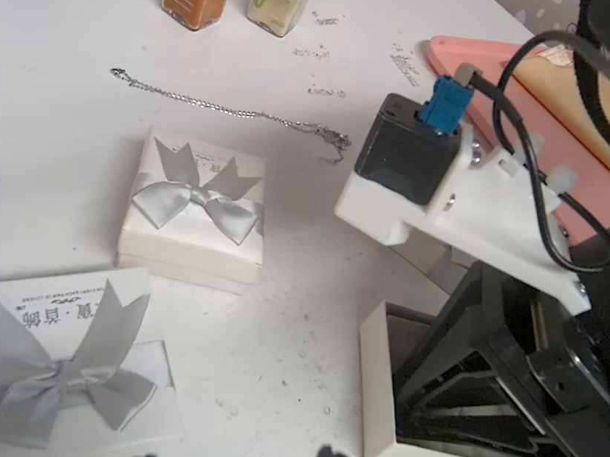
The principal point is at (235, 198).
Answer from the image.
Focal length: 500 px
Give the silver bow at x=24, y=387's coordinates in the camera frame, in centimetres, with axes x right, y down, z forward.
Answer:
-7.6, 6.5, 18.1
